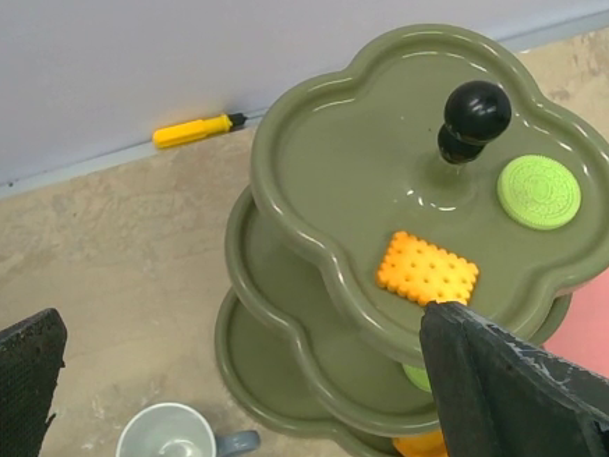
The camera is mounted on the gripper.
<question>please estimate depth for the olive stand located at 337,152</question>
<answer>33.4 cm</answer>
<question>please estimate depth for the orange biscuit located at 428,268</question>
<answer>30.2 cm</answer>
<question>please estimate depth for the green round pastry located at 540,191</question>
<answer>32.7 cm</answer>
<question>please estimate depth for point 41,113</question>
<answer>54.9 cm</answer>
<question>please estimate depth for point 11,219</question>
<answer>57.3 cm</answer>
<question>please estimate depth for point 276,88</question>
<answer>64.8 cm</answer>
